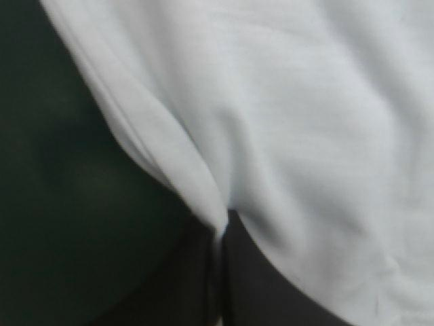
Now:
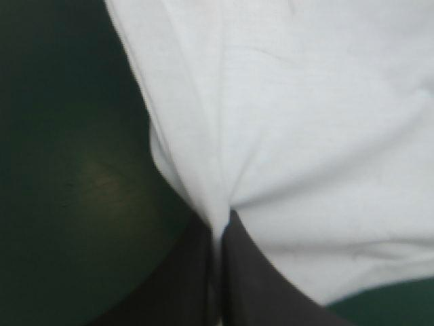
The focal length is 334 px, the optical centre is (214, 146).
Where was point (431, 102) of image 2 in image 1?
out of view
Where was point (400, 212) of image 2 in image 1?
out of view
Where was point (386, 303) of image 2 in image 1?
out of view
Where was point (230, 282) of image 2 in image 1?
on the gripper
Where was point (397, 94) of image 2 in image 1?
out of view
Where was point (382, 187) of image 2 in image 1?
out of view
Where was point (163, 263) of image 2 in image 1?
on the gripper
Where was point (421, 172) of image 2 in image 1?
out of view
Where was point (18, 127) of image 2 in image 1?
out of view
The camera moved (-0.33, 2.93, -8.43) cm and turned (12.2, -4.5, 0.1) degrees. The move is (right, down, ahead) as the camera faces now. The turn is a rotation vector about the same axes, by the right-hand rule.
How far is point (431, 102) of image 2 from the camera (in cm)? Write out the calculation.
Same point in image 1: out of view, so can't triangulate
Estimated depth ≈ 17.3 cm
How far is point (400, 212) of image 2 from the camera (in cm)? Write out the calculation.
Same point in image 1: out of view, so can't triangulate
Estimated depth ≈ 17.6 cm
